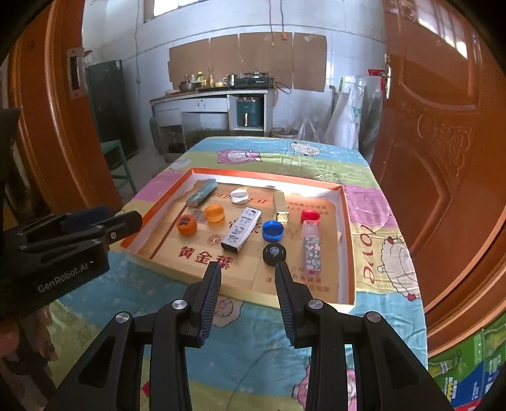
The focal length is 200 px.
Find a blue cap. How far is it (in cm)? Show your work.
Position in the image: (273, 229)
Opposite edges: (262, 231), (283, 231)
Size in pixels = 283 − 262 = 21 px
Physical size ≈ 3.0 cm
Depth = focal length × physical size ÷ size in pixels = 200 × 3.0 ÷ 21 = 28.6 cm
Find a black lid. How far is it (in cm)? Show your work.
Position in the image: (274, 253)
Opposite edges: (262, 254), (286, 254)
Size in pixels = 286 − 262 = 24 px
Physical size ≈ 3.0 cm
Depth = focal length × physical size ÷ size in pixels = 200 × 3.0 ÷ 24 = 25.0 cm
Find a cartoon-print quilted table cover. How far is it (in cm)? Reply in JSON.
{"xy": [246, 367], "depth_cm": 14.6}
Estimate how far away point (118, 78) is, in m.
1.637
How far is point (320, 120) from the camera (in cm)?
175.6
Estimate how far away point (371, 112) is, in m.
1.179
